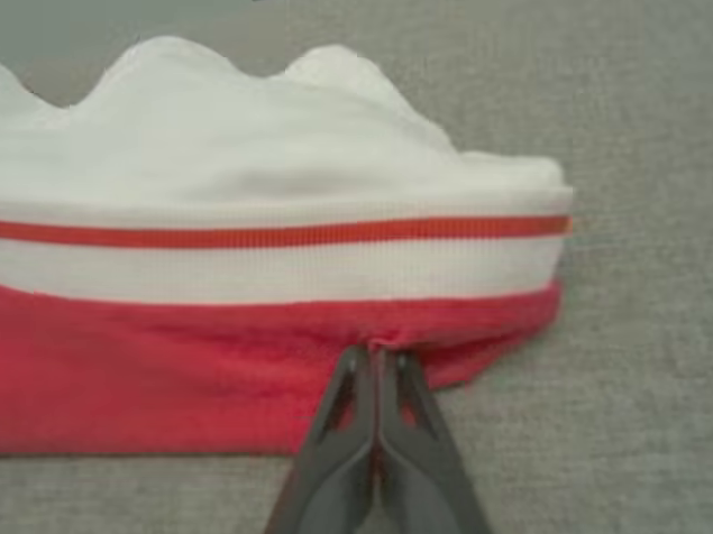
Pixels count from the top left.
(1) Nearer to camera: the point at (x=655, y=22), or the point at (x=383, y=310)?
Solution: point at (x=383, y=310)
(2) How far off is the point at (x=393, y=392) from whoever took this picture? (in cm) Just the number.
Solution: 8.5
(3) So how far away from us is the point at (x=656, y=402) in this picture? (in cm) Just the number.
Solution: 9.1
(4) How far back from the lens is the point at (x=166, y=14)? (in cm) Just the number.
Solution: 62.5
(5) How far from the camera would you say the point at (x=76, y=257) is? (in cm) Just the number.
Solution: 10.9
(6) Not the pixel distance, the real one: how far is the point at (x=393, y=392) from the point at (x=596, y=86)? (in cm) Just the number.
Solution: 11.4
(7) What's the depth to the point at (x=596, y=86)? (in cm) Just the number.
Solution: 15.5
